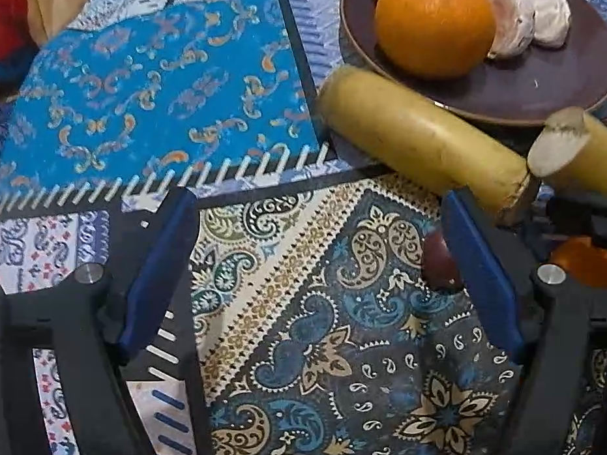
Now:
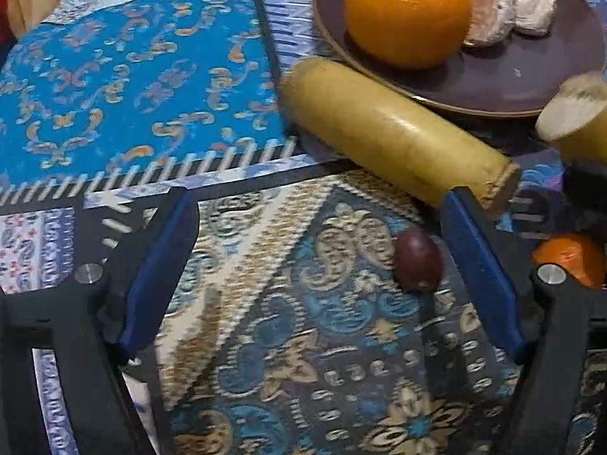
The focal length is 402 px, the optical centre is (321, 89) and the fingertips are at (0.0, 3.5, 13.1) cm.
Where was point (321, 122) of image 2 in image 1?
[355, 128]
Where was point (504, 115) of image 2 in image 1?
[524, 123]
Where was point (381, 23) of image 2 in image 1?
[408, 37]
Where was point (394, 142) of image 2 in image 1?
[425, 146]
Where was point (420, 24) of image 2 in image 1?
[445, 38]
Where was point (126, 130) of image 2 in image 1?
[160, 136]
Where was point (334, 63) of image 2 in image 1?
[367, 73]
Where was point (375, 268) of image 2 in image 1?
[406, 267]
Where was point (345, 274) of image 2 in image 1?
[378, 273]
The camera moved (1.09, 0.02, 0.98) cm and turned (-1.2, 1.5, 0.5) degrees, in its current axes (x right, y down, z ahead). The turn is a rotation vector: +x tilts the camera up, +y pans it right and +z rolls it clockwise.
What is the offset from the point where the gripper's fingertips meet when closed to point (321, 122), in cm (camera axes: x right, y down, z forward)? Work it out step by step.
Same point in image 1: (355, 128)
Lens distortion: small
Without the rotation = (355, 128) rotated by (1.2, -1.5, -0.5) degrees = (345, 119)
Disparity in x = 345 - 321 = 24 px
Pixels from centre = 345 - 321 = 24 px
Depth = (focal length * move right - pixels from centre * move ahead) / disparity = (402 * 1.09 - 24 * 0.98) / 24 = (438.18 - 23.52) / 24 = 414.66 / 24 = 17.3 cm
Right of the camera = (x - centre x) * depth / focal length = (321 - 321) * 17.3 / 402 = 0.0 cm
Down from the camera = (y - centre y) * depth / focal length = (122 - 89) * 17.3 / 402 = 1.4 cm
From the fingertips = (right, down, depth) - fingertips = (0.0, 1.4, 17.3) - (0.0, 3.5, 13.1) = (0.0, -2.1, 4.2) cm
Would closing now pinch that exact spot? no
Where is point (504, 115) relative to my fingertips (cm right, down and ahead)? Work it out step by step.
Same point in image 1: (524, 123)
Lens distortion: too large to triangulate
Depth by eye ≈ 17.1 cm
Right of the camera ≈ 8.4 cm
Down from the camera ≈ 1.2 cm
From the fingertips = (right, down, depth) - fingertips = (8.4, 1.2, 17.1) - (0.0, 3.5, 13.1) = (8.4, -2.3, 4.0) cm
Would closing now pinch that exact spot? no
